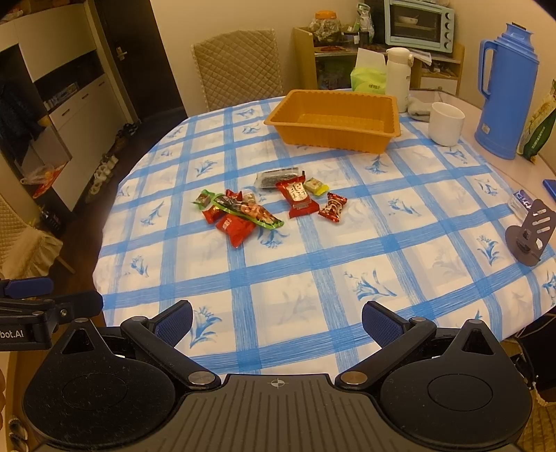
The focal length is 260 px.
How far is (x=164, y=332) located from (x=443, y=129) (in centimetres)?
61.6

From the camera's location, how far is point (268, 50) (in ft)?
3.498

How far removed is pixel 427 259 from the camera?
32.9cm

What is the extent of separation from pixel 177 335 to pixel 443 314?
314 mm

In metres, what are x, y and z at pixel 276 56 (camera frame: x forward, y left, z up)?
(1.091, 0.012, 0.946)

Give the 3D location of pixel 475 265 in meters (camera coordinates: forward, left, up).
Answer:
(0.306, -0.296, -0.037)

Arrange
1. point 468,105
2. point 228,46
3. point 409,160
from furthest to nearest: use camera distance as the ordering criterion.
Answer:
point 228,46 → point 468,105 → point 409,160

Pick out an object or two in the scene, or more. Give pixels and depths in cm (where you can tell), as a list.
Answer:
- red candy (333,207): 39.2 cm
- empty orange tray (379,143): 45.5 cm
- white cup (446,124): 44.0 cm
- long green-edged pack (248,209): 38.9 cm
- blue-checked cloth (313,278): 34.1 cm
- grey stand (528,233)

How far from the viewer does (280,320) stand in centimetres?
31.1

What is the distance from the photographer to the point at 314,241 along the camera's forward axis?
37.8 cm

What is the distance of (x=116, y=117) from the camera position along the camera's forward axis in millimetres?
2411

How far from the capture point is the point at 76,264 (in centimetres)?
145.8

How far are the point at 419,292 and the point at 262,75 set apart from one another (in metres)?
1.299

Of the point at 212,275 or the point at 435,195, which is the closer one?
the point at 212,275

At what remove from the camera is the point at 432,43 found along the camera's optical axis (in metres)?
0.916

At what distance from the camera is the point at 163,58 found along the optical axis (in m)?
2.265

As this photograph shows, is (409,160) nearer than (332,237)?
No

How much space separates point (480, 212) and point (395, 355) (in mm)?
450
